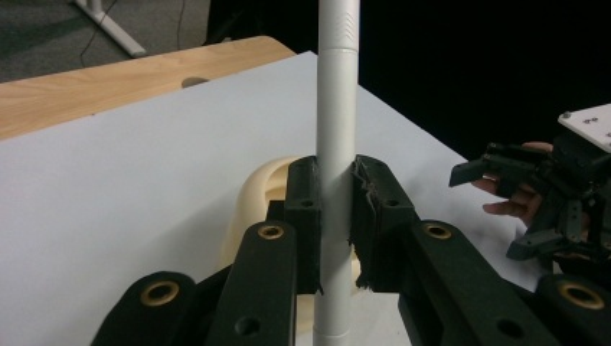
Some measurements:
### How far off is the white stick @ (336,108) from whoever took this picture in cm? Return JSON.
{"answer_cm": 8.7}

### Is the surface at (241,208) nearer the camera than the surface at (77,88) is? Return JSON.
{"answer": true}

### Which is nearer to us in this shot, the surface at (503,235) or the surface at (15,208)? Return JSON.
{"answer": "surface at (15,208)"}

### quick q: the surface at (365,302) under 15 cm from the cam? Return JSON.
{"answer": false}

### Compute the norm of the vector from the surface at (365,302) to the white stick @ (336,108). Measure in cm. Return JSON.
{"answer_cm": 23.3}

### depth of the surface at (152,29)
Measure in cm. Return JSON.
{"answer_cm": 168.3}

### what is distance of the surface at (587,123) to the camera
Measure in cm. Return JSON.
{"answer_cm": 27.6}

### Estimate the distance that separates the surface at (15,208) and the surface at (503,235). Measure in cm. Return JSON.
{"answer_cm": 52.1}

